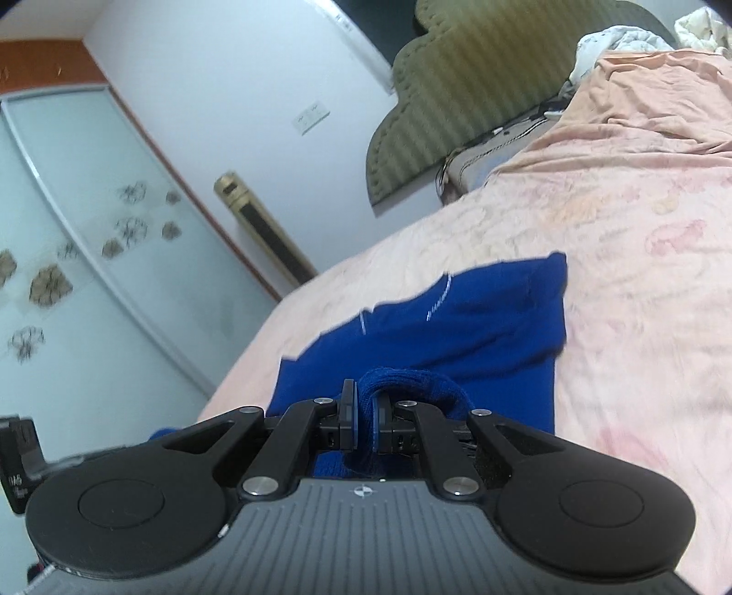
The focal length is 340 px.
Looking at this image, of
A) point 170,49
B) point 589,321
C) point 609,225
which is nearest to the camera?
point 589,321

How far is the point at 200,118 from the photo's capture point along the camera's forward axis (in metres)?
1.456

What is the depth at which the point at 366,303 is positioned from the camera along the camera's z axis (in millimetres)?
651

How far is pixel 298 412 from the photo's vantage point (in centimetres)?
9.2

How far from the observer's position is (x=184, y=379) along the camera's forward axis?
3.854 ft

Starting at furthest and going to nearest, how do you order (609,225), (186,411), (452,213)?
(186,411) → (452,213) → (609,225)

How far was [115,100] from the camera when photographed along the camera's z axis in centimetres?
133.9

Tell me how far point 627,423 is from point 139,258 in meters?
1.539

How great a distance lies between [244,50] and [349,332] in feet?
5.272

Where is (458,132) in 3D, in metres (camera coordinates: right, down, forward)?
(0.438, -0.803, 1.383)

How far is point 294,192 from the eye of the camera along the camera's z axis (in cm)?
163.5

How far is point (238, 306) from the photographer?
162.6 cm

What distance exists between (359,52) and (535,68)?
840mm

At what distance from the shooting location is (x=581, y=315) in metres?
0.287

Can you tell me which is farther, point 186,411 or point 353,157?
point 353,157

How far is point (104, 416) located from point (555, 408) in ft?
3.861

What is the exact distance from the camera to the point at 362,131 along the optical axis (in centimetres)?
146.3

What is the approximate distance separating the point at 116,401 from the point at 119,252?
0.601m

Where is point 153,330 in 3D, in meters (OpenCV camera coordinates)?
(-0.793, 0.088, 1.113)

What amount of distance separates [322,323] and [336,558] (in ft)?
2.216

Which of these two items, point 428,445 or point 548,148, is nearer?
point 428,445

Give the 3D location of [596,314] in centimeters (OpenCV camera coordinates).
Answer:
(22.3, 0.7, 27.1)

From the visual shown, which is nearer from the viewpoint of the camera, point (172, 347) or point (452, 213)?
point (452, 213)
